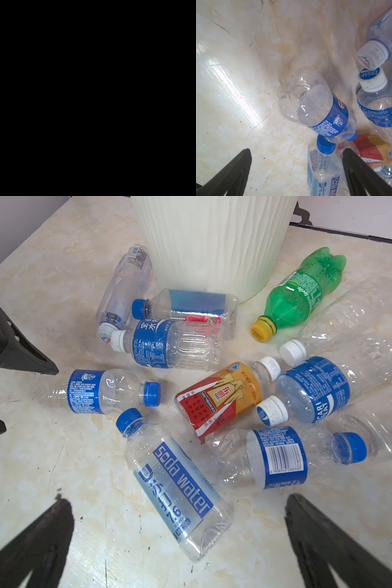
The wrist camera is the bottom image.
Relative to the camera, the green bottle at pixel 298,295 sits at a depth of 29.4 centimeters.
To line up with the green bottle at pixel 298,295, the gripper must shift right.
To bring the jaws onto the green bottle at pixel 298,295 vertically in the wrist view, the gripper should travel 5.3 centimeters up.
